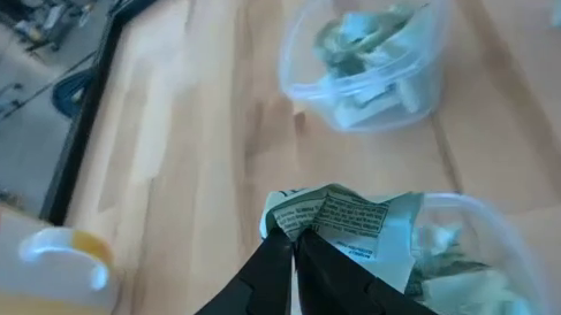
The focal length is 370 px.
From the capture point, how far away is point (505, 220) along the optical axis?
161mm

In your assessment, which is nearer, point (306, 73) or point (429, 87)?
point (429, 87)

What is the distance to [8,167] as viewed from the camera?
3129mm

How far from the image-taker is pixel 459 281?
11.1cm

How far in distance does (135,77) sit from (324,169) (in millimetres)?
316

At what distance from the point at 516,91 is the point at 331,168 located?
10.1 centimetres

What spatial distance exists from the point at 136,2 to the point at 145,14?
0.03m

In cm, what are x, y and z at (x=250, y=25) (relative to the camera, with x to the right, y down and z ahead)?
(-2.9, -12.6, 36.5)

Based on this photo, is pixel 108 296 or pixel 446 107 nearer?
pixel 446 107

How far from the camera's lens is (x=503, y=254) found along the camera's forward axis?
6.10 inches

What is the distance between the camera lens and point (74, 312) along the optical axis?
0.24 metres

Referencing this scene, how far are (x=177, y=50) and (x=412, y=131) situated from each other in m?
0.30

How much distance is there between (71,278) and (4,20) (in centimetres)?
473.8

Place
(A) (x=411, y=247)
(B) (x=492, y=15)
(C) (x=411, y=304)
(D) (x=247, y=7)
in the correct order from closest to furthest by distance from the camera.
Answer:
(C) (x=411, y=304) < (A) (x=411, y=247) < (B) (x=492, y=15) < (D) (x=247, y=7)

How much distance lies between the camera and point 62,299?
229 mm

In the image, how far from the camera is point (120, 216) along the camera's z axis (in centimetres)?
32.5

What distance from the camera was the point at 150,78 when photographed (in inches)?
16.84

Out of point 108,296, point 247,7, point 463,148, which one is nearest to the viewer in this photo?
point 463,148

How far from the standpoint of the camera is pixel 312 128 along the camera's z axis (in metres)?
0.26

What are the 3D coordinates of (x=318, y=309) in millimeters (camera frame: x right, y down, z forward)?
(8, 33, 79)

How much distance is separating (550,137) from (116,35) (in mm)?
550

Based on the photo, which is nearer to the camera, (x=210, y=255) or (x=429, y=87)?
(x=429, y=87)

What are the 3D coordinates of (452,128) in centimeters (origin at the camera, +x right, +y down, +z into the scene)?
(8.7, -1.5, 19.5)
